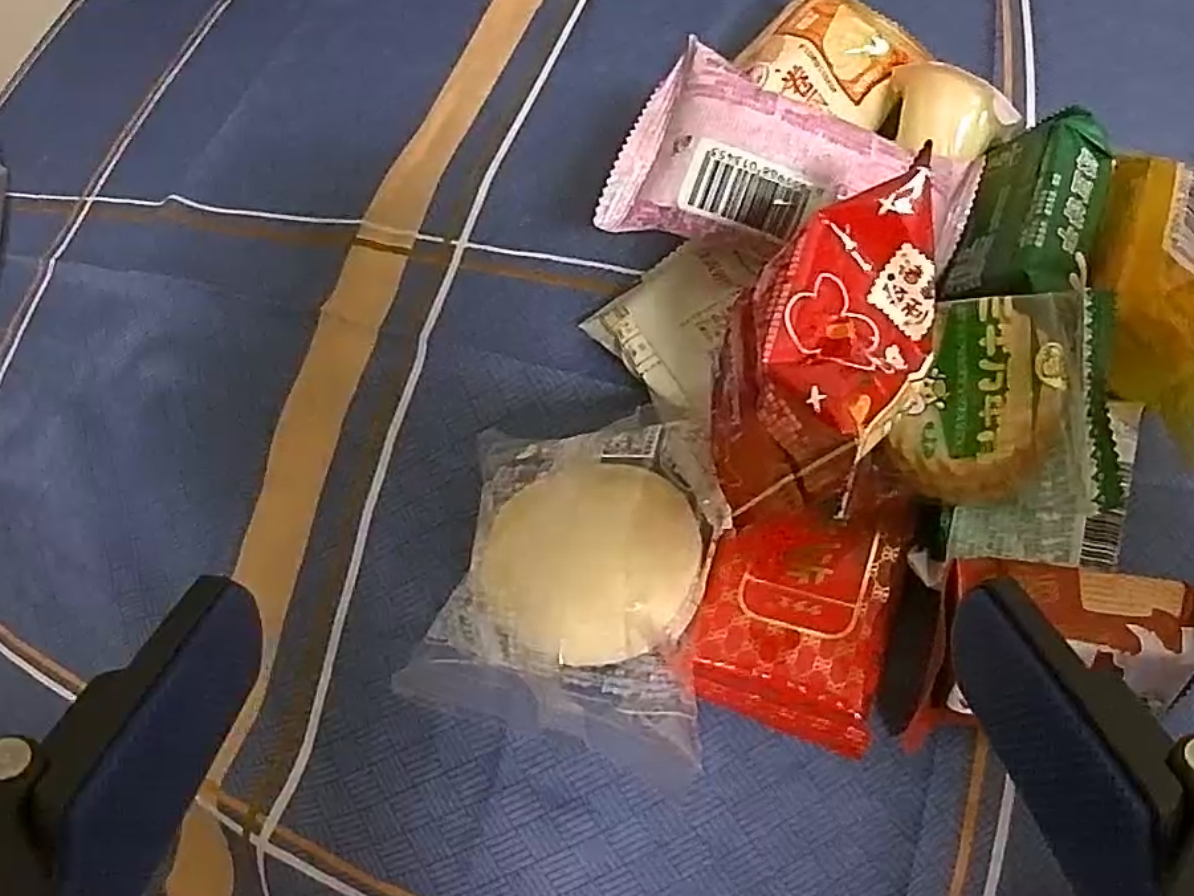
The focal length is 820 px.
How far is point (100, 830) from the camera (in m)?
0.059
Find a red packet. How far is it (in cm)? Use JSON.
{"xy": [787, 639], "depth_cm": 19.8}
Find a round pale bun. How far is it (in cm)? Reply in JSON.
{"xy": [589, 566], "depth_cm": 19.0}
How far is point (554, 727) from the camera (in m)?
0.207
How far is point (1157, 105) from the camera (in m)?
0.266
